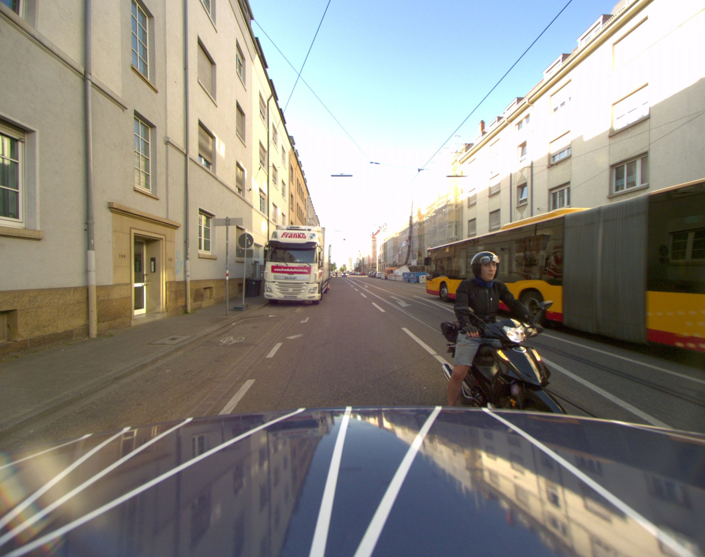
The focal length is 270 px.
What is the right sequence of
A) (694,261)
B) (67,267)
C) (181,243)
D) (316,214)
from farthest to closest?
(316,214) > (181,243) > (67,267) > (694,261)

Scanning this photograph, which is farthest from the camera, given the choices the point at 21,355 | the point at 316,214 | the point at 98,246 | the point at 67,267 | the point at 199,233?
the point at 316,214

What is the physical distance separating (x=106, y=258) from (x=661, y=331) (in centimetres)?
1082

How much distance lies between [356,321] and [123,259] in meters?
6.48

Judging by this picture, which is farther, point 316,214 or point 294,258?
point 316,214

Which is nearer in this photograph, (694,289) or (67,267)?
(694,289)

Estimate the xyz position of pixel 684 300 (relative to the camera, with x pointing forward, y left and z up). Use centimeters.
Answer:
(408, -502, -32)

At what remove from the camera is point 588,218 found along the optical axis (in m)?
5.57

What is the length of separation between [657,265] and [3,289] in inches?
413

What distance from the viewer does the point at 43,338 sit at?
4669mm

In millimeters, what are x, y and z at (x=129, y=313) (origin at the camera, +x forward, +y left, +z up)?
(6637, 5643, -878)

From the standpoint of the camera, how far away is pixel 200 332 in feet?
22.6

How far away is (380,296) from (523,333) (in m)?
15.1

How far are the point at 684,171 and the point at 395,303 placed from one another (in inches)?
530

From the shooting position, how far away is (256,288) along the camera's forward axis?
14918 mm

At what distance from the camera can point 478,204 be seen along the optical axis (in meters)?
27.7

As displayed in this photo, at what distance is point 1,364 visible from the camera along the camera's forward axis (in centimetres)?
408

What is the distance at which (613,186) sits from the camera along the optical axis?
1441 cm

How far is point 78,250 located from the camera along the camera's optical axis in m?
5.29

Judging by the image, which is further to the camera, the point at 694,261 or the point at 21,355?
the point at 21,355

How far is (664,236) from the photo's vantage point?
432 cm

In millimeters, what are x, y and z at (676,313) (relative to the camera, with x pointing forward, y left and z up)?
(4160, -4985, -532)

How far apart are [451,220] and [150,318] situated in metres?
31.7
